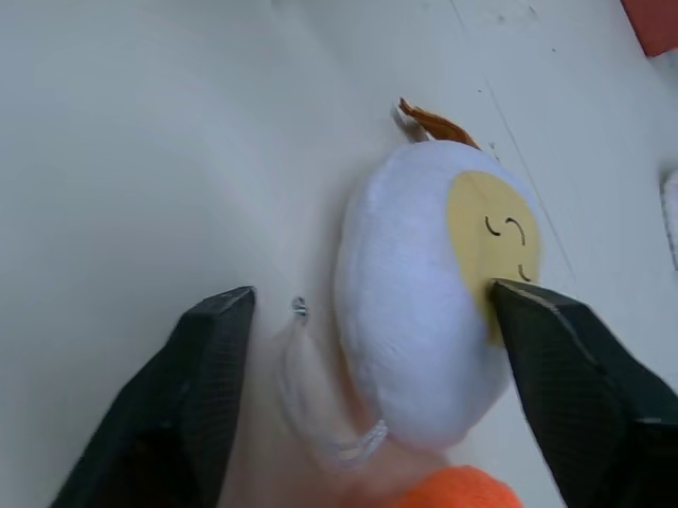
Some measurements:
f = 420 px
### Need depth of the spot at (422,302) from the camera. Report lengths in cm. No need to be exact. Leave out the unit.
10

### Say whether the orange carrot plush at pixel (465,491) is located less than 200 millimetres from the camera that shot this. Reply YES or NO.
YES

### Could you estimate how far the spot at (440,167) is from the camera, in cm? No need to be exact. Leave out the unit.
11

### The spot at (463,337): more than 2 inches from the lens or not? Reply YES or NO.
YES

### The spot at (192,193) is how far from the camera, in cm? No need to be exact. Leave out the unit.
11

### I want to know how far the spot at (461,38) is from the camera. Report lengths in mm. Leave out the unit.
213

